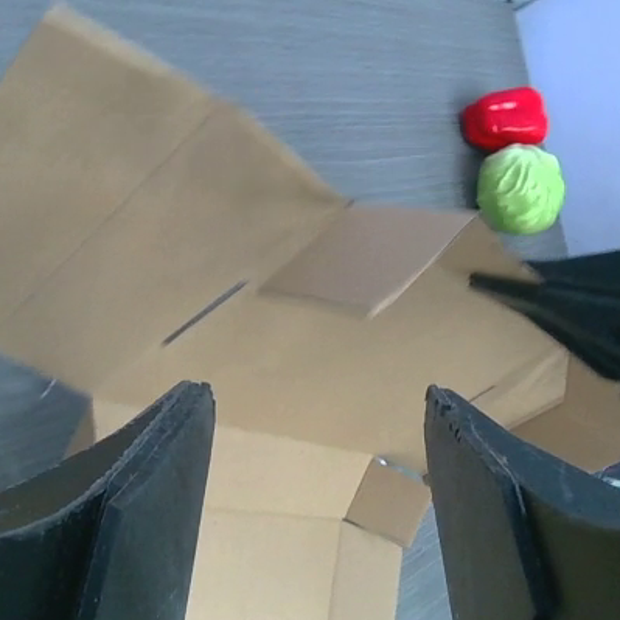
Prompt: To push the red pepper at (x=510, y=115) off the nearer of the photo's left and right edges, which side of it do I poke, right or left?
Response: left

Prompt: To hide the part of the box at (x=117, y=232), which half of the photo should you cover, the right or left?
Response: left

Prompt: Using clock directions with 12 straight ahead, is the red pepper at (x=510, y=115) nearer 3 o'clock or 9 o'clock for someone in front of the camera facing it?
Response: 9 o'clock

